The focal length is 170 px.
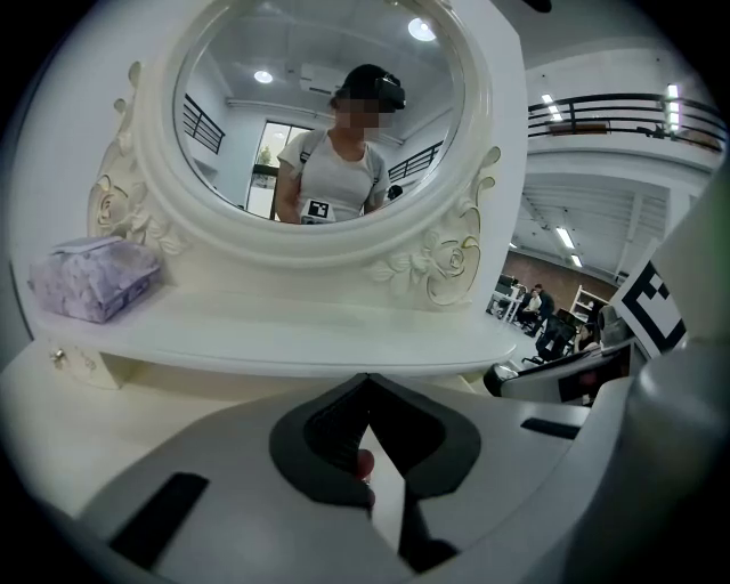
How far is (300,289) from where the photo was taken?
0.21 m

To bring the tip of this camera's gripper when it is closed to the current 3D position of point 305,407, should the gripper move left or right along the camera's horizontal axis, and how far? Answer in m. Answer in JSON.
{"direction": "left", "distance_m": 0.036}

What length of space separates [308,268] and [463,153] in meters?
0.28

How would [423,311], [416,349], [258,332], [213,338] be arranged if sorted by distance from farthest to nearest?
1. [423,311]
2. [416,349]
3. [258,332]
4. [213,338]

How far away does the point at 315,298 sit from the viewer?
22.2cm

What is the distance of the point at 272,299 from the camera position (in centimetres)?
20.2

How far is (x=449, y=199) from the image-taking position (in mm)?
216

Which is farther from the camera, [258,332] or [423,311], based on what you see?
[423,311]

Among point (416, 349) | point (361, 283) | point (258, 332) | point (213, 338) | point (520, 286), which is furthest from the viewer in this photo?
point (520, 286)

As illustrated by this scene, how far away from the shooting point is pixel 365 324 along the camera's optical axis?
0.21m

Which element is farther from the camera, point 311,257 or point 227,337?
point 311,257

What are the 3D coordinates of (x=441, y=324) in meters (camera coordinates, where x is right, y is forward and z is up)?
(0.120, 0.264, -0.055)

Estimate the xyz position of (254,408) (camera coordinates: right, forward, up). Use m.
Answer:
(-0.051, 0.061, -0.054)

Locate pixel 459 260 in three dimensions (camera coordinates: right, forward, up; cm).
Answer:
(14.4, 25.1, 4.7)

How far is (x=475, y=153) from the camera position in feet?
0.66

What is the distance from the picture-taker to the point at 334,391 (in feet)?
0.27

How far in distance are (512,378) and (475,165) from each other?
295 millimetres

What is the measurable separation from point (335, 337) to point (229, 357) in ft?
0.31

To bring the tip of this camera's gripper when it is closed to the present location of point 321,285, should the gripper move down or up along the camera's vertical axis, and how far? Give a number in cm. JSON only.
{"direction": "up", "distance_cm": 6.0}

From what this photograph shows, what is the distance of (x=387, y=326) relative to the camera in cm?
21.5

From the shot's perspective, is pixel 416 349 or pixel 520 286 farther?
pixel 520 286

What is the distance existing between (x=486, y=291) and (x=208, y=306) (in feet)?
1.75

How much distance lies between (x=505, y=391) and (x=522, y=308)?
5.70 meters

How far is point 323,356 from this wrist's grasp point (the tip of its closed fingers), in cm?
5.0

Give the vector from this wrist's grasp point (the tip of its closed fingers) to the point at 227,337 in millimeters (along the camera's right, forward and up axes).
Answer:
(-126, 9, 14)

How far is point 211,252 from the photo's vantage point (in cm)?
15.6

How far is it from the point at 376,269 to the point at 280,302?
0.14 m
